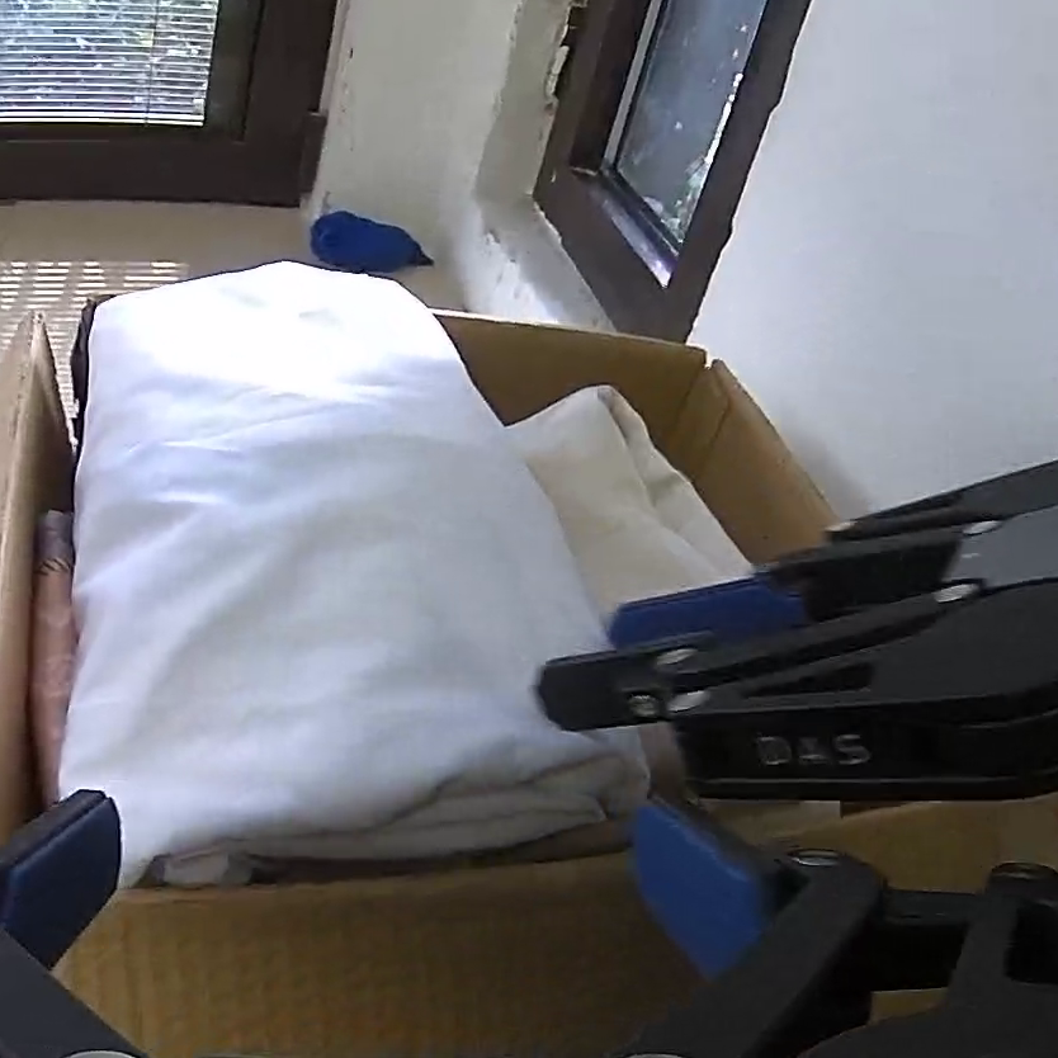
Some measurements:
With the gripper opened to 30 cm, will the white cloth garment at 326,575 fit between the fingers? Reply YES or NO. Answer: YES.
